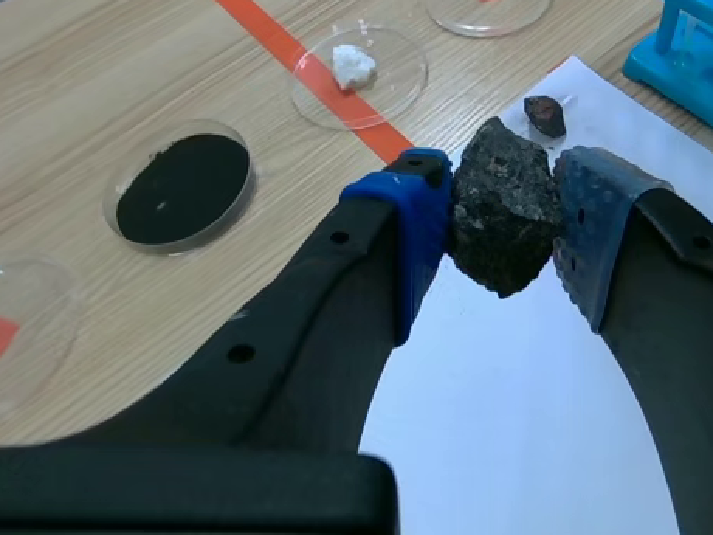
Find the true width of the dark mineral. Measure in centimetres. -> 2.3 centimetres
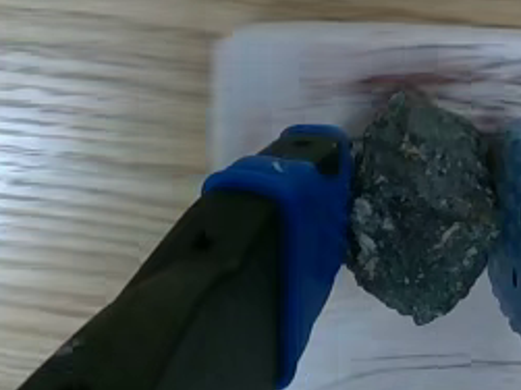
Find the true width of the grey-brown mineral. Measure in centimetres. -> 2.3 centimetres
